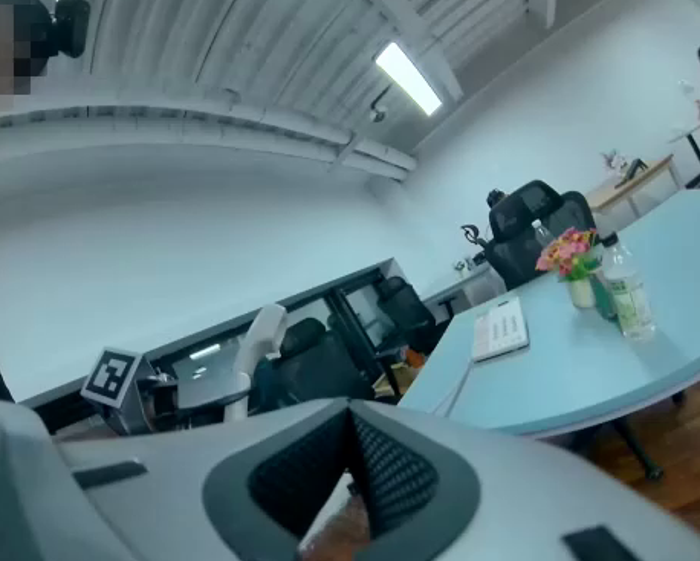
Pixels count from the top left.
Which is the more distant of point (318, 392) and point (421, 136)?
point (421, 136)
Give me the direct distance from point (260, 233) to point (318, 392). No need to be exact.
1.4m
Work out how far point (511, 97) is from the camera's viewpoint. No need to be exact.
2.1m
